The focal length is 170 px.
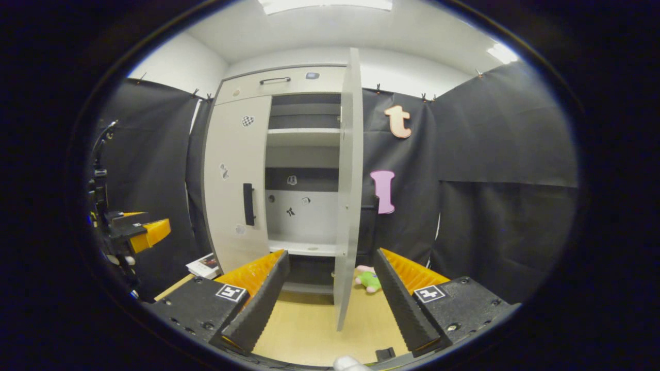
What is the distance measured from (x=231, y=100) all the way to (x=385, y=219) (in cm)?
44.5

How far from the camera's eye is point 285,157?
310mm

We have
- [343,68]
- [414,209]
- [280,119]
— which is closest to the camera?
[343,68]

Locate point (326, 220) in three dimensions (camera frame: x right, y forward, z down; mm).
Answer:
(-9, 316, 68)

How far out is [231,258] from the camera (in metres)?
0.198

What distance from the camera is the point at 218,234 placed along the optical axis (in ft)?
0.626

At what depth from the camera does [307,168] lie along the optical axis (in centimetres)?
31.2

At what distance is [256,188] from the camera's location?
0.185m

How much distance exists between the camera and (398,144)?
0.397 meters

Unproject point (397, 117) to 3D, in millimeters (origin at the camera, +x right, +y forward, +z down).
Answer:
(185, 391, -226)

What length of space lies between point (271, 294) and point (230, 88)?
0.968 ft

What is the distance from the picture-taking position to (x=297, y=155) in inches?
12.20

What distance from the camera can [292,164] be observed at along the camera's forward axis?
311 millimetres

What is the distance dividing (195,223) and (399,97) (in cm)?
88.2

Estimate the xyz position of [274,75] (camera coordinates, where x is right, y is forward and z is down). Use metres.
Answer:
(-0.083, 0.176, -0.189)

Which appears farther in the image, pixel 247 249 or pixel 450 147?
pixel 450 147

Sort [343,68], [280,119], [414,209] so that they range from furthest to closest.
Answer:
[414,209] > [280,119] > [343,68]

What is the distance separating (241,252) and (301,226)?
0.142 m

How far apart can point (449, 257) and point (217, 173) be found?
0.574 meters

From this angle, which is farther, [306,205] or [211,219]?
[306,205]

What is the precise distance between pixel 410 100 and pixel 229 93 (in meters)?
0.474

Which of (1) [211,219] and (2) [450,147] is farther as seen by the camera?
(2) [450,147]

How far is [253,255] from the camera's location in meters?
0.198
